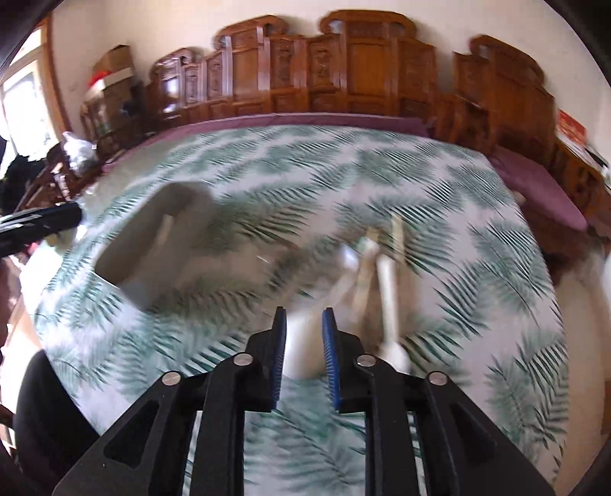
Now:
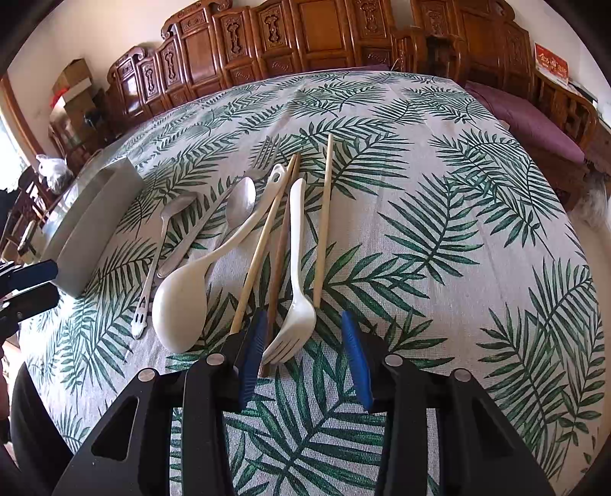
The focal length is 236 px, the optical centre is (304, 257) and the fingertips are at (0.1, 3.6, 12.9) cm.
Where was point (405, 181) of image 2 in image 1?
[450, 264]
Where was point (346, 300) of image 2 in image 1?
[416, 345]
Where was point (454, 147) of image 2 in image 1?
[484, 237]
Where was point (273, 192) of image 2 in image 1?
[365, 262]
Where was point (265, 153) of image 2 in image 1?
[349, 219]
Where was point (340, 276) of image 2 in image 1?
[411, 329]
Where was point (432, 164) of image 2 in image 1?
[468, 251]
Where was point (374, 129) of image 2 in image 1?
[428, 212]
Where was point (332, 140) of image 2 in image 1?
[399, 218]
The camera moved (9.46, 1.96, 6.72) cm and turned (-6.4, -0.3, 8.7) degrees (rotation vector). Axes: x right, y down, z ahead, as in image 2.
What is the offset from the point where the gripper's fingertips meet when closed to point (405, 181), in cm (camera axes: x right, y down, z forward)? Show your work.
Same point in image 1: (450, 264)
Lens distortion: too large to triangulate
Estimated depth ≈ 18.3 cm
Right of the camera ≈ 8.8 cm
Down from the camera ≈ -6.6 cm
Offset = (right, down, depth) - fingertips = (8.8, -6.6, 18.3) - (0.1, 3.6, 12.9) = (8.7, -10.2, 5.4) cm
Between the fingers? no
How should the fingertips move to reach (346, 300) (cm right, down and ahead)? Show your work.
Same point in image 1: (416, 345)
Lens distortion: too large to triangulate
Estimated depth ≈ 13.7 cm
Right of the camera = (x - centre x) · depth / focal length = (346 - 304) · 13.7 / 236 = 2.4 cm
Down from the camera = (y - centre y) · depth / focal length = (300 - 257) · 13.7 / 236 = 2.5 cm
Offset = (right, down, depth) - fingertips = (2.4, 2.5, 13.7) - (0.1, 3.6, 12.9) = (2.3, -1.1, 0.8) cm
Between the fingers? maybe
